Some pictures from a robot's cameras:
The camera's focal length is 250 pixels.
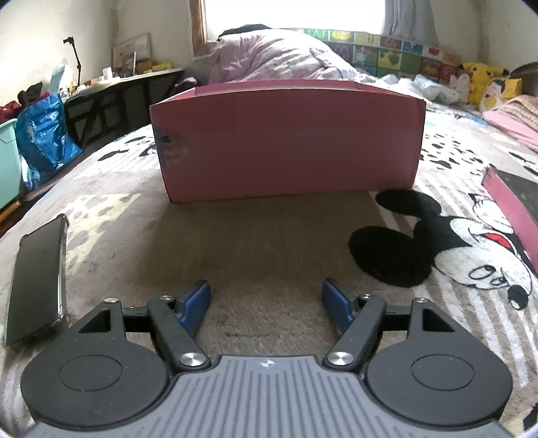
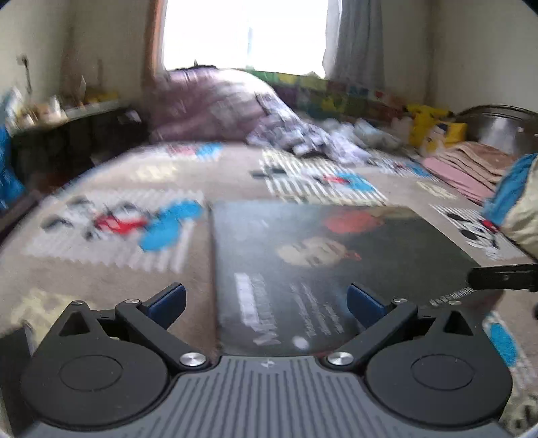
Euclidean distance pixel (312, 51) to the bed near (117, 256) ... 1.756m.
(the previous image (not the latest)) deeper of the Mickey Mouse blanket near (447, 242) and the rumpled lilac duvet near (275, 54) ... The rumpled lilac duvet.
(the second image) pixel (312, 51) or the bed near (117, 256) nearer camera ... The bed near (117, 256).
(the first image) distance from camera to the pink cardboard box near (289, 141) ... 0.224m.
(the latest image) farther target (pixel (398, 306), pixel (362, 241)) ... Pixel (362, 241).
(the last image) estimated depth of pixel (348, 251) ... 0.209m.
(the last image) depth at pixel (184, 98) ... 1.104m.
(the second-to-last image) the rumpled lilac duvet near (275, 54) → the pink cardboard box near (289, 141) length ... 1.103m.
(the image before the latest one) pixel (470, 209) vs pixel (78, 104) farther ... Pixel (78, 104).
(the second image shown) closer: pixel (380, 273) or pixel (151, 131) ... Pixel (380, 273).
